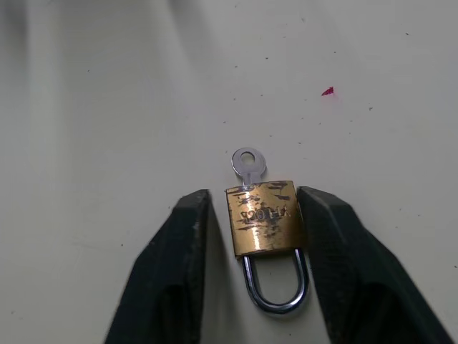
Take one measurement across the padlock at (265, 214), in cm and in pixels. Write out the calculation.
Physical span ≈ 5.7 cm
Opposite edges: (256, 150), (280, 313)
Span in the image = √((280 - 256)² + (313 - 150)²) = 165 px
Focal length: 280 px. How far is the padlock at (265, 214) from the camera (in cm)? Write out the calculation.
Distance from the camera = focal length × physical span / span in the image = 280 × 5.7 / 165 = 9.7 cm
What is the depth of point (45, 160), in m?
0.110
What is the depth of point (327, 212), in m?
0.074
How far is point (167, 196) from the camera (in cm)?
10.4
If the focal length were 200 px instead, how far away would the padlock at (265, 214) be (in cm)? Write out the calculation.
Distance from the camera = focal length × physical span / span in the image = 200 × 5.7 / 165 = 6.9 cm
